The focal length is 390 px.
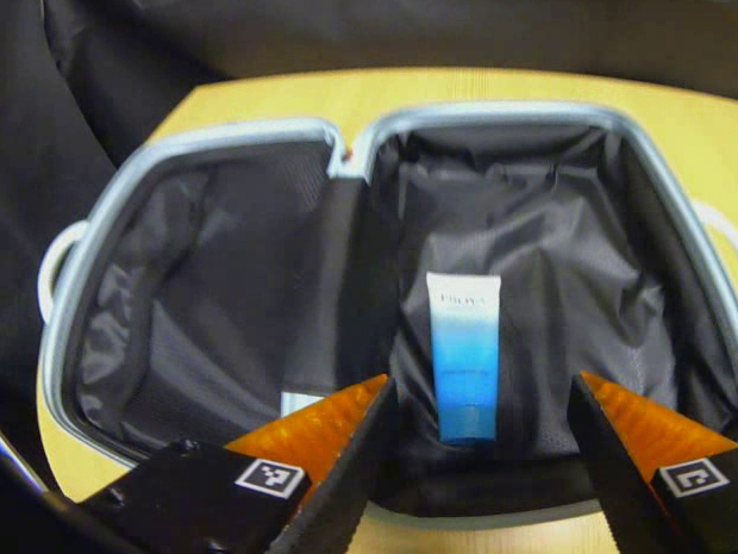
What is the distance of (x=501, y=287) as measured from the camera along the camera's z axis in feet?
0.798

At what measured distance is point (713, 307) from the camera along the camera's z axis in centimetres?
14.8

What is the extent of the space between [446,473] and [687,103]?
1.841 ft

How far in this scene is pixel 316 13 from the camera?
371 millimetres

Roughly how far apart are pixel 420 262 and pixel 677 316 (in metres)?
0.178

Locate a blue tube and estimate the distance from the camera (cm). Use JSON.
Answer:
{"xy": [463, 353], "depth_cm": 21.0}

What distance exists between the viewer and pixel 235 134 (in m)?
0.286

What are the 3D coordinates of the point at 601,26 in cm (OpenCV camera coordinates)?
(25.5, -34.4, 29.9)

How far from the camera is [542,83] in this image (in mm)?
381

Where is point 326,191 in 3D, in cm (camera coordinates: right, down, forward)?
(-2.9, -6.1, 24.1)

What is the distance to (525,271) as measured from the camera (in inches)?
9.65

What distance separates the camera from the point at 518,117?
0.837ft

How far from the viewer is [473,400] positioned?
19.5cm

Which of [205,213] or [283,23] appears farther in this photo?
[283,23]

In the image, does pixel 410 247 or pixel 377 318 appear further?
pixel 410 247

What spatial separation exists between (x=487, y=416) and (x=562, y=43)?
469 mm

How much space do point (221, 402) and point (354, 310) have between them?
10.0cm

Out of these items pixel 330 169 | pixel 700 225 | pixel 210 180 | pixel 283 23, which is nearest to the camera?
pixel 700 225
